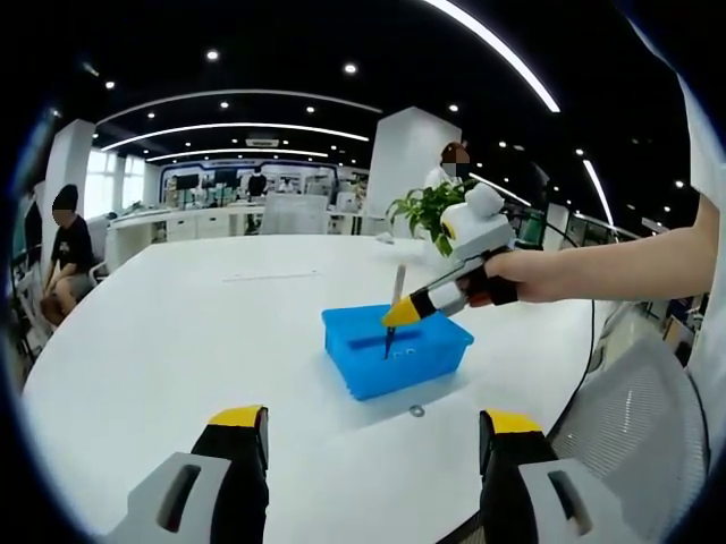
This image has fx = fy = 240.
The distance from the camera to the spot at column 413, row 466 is 0.17 metres.
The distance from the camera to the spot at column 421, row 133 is 2.74 metres.
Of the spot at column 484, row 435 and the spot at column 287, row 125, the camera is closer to the spot at column 484, row 435.
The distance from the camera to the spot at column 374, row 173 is 3.45 metres.
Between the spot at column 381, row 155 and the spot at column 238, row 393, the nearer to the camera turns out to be the spot at column 238, row 393.
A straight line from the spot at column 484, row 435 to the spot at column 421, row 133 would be 3.57 metres long.
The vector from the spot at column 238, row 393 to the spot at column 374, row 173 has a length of 3.82 metres.
